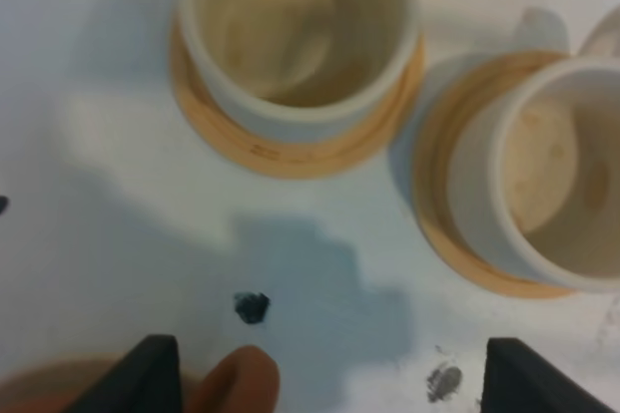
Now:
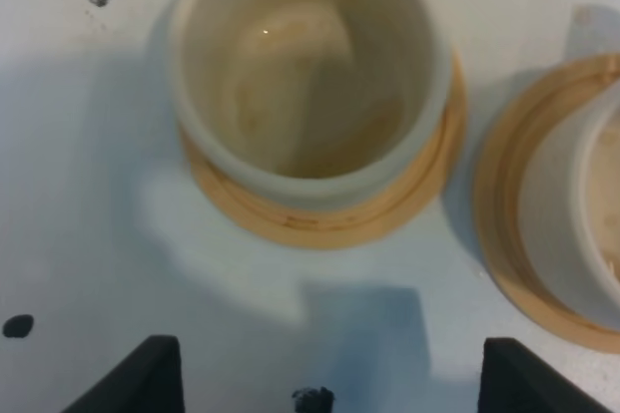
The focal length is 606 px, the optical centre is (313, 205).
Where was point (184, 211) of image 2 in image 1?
[164, 124]
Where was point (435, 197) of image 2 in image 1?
[383, 148]
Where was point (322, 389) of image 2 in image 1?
[261, 295]
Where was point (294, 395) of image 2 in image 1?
[235, 297]
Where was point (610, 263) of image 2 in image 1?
[514, 221]
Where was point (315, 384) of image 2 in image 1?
[255, 290]
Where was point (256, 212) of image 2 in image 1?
[228, 135]
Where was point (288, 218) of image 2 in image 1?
[255, 145]
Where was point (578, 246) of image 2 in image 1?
[488, 196]
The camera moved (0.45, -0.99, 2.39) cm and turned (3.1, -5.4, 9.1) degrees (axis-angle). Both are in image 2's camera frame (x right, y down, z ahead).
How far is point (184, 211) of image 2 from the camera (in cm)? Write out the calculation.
In image 1: (164, 124)
Lens distortion: small
Without the rotation = (164, 124) rotated by (-3.1, 5.4, -9.1) degrees = (216, 178)
Disparity in y = 178 − 211 = -33 px
Pixels from centre = 178 − 205 = -27 px
Depth = (focal length × move down − pixels from centre × move ahead) ÷ disparity = (606 × (-0.99) − (-27) × 2.39) ÷ (-33) = (-599.94 − (-64.53)) ÷ (-33) = -535.41 ÷ (-33) = 16.2 cm
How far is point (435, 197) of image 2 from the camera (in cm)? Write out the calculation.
In image 1: (383, 148)
Lens distortion: small
Without the rotation = (383, 148) rotated by (-3.1, 5.4, -9.1) degrees = (434, 165)
Disparity in y = 165 − 197 = -32 px
Pixels from centre = 165 − 205 = -40 px
Depth = (focal length × move down − pixels from centre × move ahead) ÷ disparity = (606 × (-0.99) − (-40) × 2.39) ÷ (-32) = (-599.94 − (-95.6)) ÷ (-32) = -504.34 ÷ (-32) = 15.8 cm
